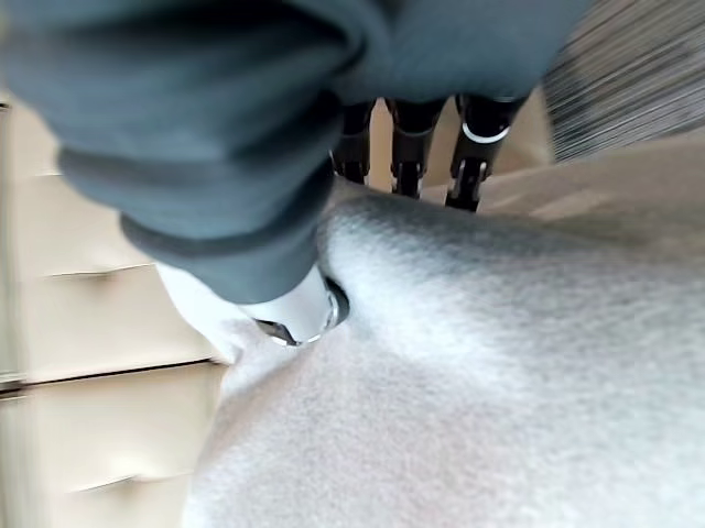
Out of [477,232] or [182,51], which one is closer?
[182,51]

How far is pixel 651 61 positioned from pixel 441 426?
519mm

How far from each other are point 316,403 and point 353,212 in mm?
61

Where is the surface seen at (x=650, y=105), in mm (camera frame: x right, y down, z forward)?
(352, -199, 387)

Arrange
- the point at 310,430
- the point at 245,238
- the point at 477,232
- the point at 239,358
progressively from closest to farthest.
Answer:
the point at 245,238
the point at 477,232
the point at 310,430
the point at 239,358

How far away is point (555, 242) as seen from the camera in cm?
8.2

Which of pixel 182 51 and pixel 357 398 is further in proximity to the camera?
pixel 357 398

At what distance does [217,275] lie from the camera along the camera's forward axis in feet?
0.24

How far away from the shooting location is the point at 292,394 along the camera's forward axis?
0.12 m

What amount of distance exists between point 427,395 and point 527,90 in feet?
0.26

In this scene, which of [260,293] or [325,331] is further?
[325,331]

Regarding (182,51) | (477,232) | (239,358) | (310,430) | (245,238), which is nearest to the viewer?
(182,51)

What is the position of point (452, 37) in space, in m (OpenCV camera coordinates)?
(0.021, -0.045, 0.064)

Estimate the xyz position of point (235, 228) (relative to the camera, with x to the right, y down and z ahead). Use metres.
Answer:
(-0.018, -0.010, 0.062)

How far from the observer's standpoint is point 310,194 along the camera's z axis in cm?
6.7

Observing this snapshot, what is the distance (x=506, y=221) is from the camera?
0.289 ft

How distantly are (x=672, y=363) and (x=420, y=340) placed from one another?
50 millimetres

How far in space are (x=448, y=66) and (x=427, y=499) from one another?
10.1 centimetres

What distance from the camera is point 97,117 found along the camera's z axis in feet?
0.14

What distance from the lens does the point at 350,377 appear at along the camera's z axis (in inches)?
4.16

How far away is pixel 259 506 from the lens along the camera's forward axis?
0.372 ft

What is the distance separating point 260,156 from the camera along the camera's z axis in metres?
0.05

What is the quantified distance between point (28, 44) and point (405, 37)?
0.182 feet
